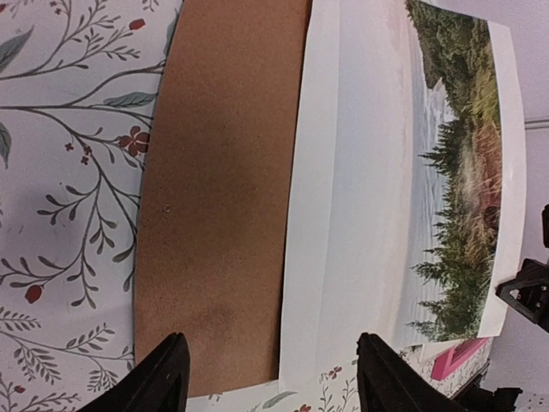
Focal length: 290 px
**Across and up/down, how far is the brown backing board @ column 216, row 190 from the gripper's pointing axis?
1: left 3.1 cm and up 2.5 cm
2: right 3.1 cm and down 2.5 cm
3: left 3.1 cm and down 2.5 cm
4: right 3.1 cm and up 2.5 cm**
1

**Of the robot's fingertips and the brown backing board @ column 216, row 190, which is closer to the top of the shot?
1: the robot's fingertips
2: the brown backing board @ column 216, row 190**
2

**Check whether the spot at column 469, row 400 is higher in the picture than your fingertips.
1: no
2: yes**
1

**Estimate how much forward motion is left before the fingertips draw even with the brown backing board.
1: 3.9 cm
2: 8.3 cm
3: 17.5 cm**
2

